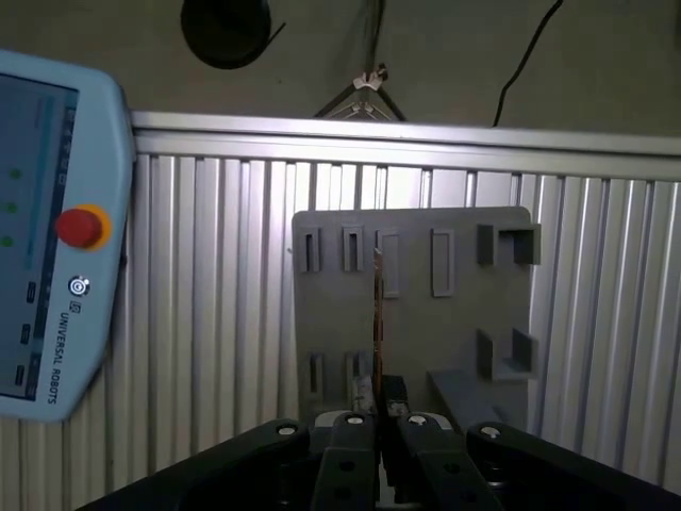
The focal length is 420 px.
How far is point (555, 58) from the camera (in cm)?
114.5
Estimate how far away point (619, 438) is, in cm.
38.6
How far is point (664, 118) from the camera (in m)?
1.163
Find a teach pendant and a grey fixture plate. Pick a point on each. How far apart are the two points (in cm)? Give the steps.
Teach pendant: pixel (44, 234), depth ≈ 33.9 cm
Grey fixture plate: pixel (448, 320), depth ≈ 37.0 cm
Difference in the image plane ≈ 34.5 cm
Depth difference = 37.0 − 33.9 = 3.1 cm
Distance = √(difference in the image plane² + depth difference²) = √(34.5² + 3.1²) = 34.6 cm
